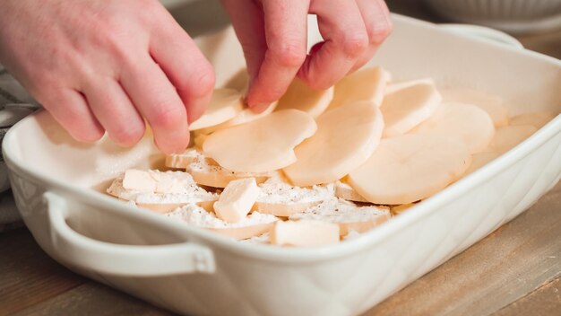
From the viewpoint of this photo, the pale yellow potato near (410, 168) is 730 millimeters away.
